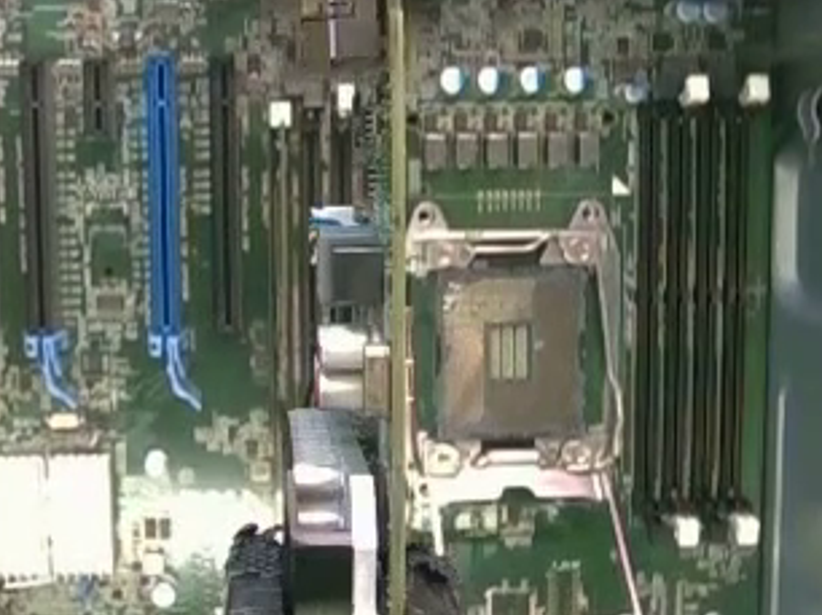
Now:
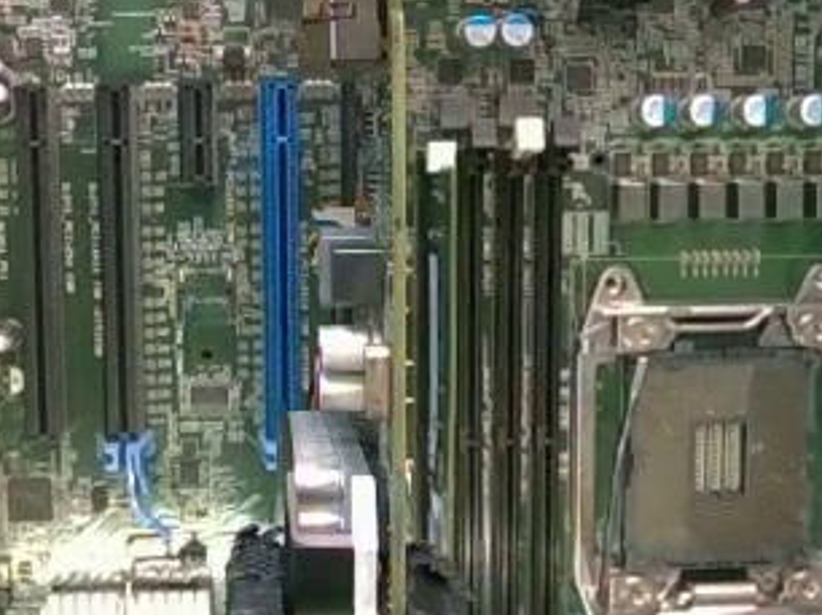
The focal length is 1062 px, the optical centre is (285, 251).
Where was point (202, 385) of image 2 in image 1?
[105, 295]
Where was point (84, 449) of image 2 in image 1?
[13, 344]
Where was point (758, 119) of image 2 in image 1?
[532, 87]
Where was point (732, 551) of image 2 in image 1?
[521, 426]
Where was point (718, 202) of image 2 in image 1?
[504, 152]
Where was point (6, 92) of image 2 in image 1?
out of view
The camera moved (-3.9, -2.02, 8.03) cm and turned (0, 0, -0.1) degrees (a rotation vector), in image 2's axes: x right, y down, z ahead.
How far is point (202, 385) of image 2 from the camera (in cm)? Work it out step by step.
Same point in image 1: (105, 295)
Lens distortion: small
Without the rotation = (105, 295) rotated by (0, 0, 0.1) degrees = (105, 295)
Disparity in x = 105 - 202 = -97 px
Pixels from centre = 105 - 285 = -180 px
Depth = (focal length · move right - pixels from centre · move ahead) / disparity = (1062 · (-3.9) - (-180) · 8.03) / (-97) = (-4141.8 - (-1445.4)) / (-97) = -2696.4 / (-97) = 27.8 cm
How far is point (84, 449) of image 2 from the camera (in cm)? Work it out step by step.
Same point in image 1: (13, 344)
Lens distortion: small
Without the rotation = (13, 344) rotated by (0, 0, 0.1) degrees = (13, 344)
Disparity in y = 344 - 449 = -105 px
Pixels from centre = 344 - 251 = 93 px
Depth = (focal length · move down - pixels from centre · move ahead) / disparity = (1062 · (-2.02) - 93 · 8.03) / (-105) = (-2145.24 - 746.79) / (-105) = -2892.03 / (-105) = 27.5 cm
